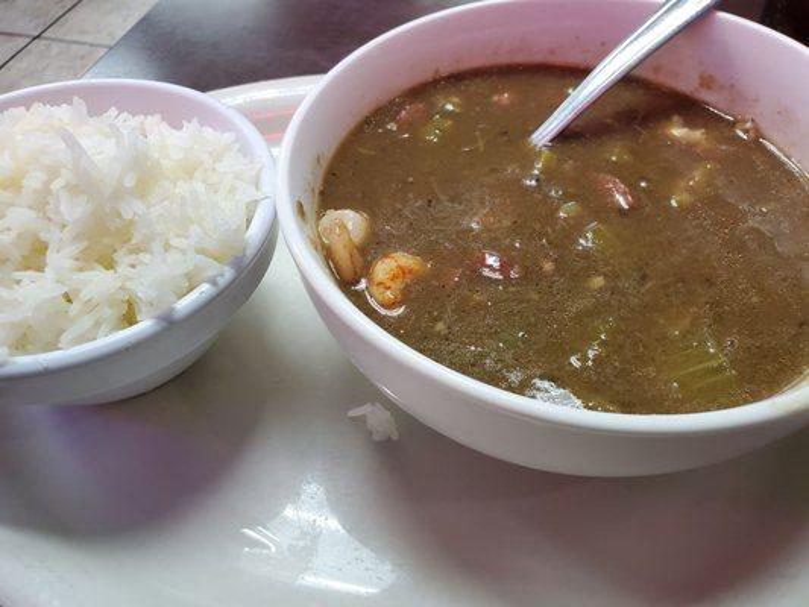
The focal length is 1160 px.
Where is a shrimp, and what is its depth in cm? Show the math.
Pixel: (345, 242)
Endpoints: (340, 210), (349, 283)
Span in the image = sqrt((349 - 340)**2 + (283 - 210)**2) = 74 px
Real span ~ 2.1 cm
Depth = focal length * real span / span in the image = 1160 * 2.1 / 74 = 32.9 cm
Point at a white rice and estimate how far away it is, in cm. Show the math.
Pixel: (377, 421)
Endpoints: (357, 407), (398, 437)
Span in the image = sqrt((398 - 357)**2 + (437 - 407)**2) = 51 px
Real span ~ 1.4 cm
Depth = focal length * real span / span in the image = 1160 * 1.4 / 51 = 31.8 cm
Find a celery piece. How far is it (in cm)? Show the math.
Pixel: (700, 371)
Endpoints: (667, 358), (735, 384)
Span in the image = sqrt((735 - 667)**2 + (384 - 358)**2) = 73 px
Real span ~ 1.9 cm
Depth = focal length * real span / span in the image = 1160 * 1.9 / 73 = 30.2 cm
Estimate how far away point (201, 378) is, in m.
0.348
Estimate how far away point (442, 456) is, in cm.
32.3
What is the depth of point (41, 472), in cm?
32.3
